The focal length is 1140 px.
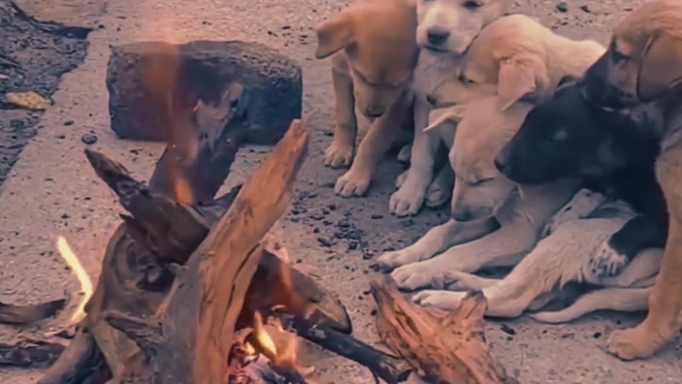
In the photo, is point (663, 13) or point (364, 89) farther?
point (364, 89)

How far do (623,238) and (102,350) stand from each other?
187cm

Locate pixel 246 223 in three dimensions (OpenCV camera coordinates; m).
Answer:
(-0.25, 0.08, 2.99)

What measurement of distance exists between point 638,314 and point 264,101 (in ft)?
6.44

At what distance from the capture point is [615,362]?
3.70m

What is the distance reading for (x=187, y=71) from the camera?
16.5 feet

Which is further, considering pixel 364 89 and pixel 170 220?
pixel 364 89

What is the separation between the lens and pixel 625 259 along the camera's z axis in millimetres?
3933

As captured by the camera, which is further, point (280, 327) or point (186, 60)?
point (186, 60)

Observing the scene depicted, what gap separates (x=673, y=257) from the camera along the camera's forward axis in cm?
365

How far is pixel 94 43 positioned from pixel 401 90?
233 cm

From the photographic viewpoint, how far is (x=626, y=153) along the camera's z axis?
13.0ft

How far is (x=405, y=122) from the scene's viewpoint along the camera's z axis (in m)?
4.86

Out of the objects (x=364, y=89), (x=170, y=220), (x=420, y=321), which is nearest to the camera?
(x=170, y=220)

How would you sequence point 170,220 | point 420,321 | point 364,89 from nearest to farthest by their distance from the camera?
point 170,220, point 420,321, point 364,89

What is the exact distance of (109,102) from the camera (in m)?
5.26

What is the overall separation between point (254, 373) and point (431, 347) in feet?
2.07

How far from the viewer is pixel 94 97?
18.4ft

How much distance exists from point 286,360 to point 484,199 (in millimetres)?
1122

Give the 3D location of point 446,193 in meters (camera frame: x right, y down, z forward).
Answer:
(0.44, 0.00, 4.69)

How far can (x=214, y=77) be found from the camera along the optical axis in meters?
4.97

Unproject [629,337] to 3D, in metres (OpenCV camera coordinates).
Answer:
(0.95, 0.48, 3.74)

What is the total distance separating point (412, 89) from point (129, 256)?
167 centimetres
